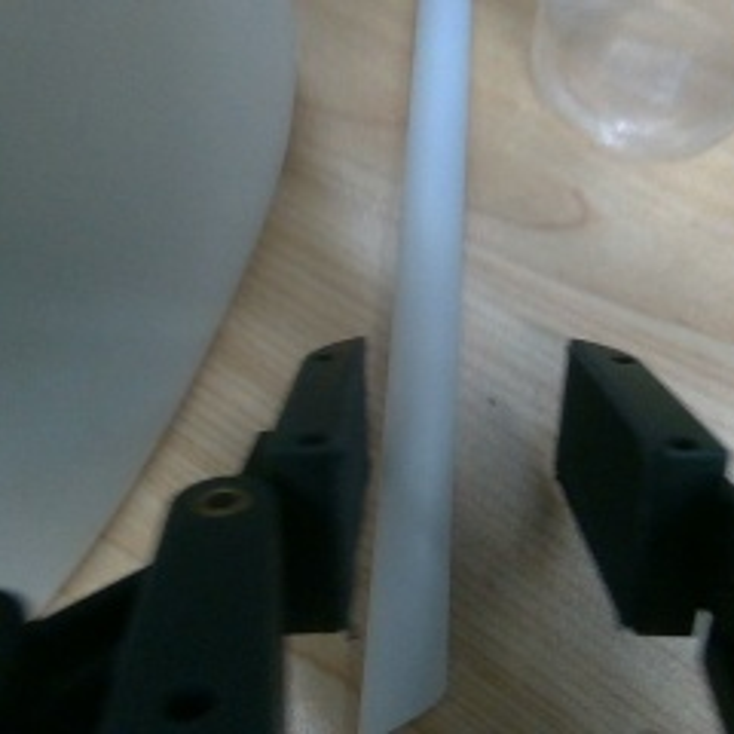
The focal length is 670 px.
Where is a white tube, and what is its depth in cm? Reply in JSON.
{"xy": [408, 631], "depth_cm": 10.1}
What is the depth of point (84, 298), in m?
0.083
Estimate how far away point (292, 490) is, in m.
0.073
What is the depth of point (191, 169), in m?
0.097
